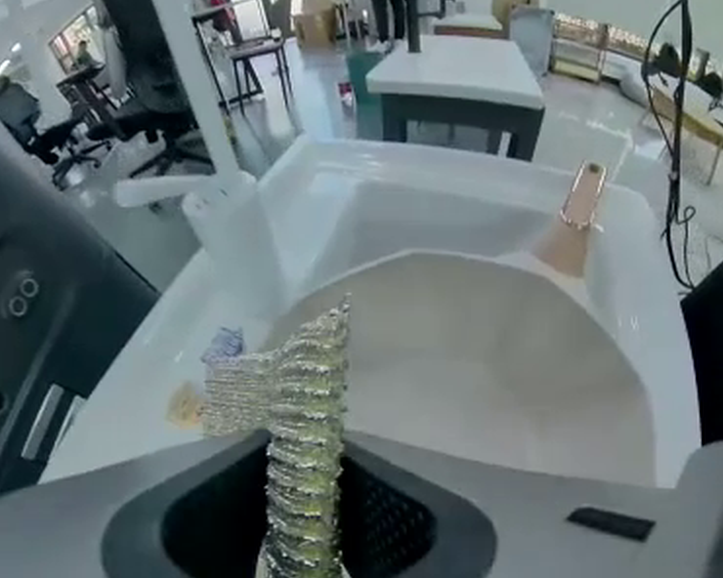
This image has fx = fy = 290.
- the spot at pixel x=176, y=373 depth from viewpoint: 21 cm
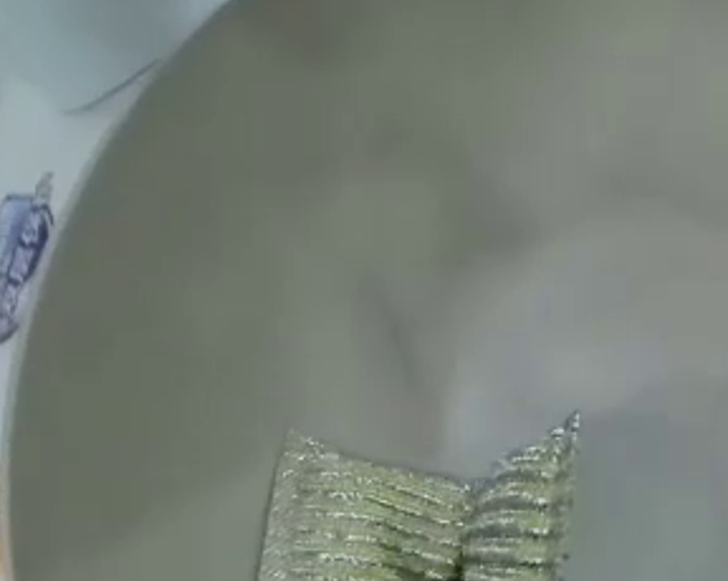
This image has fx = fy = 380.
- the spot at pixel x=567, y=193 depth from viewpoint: 12 cm
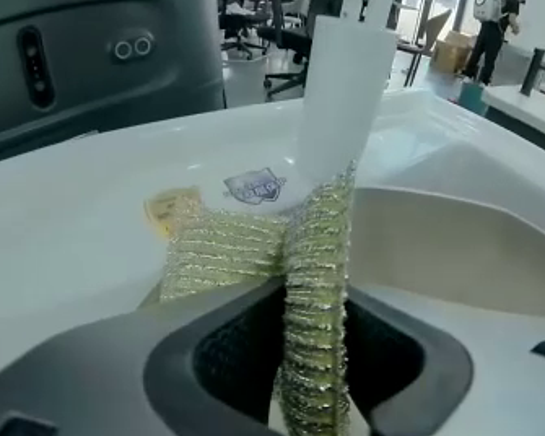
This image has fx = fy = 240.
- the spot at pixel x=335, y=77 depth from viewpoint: 13 cm
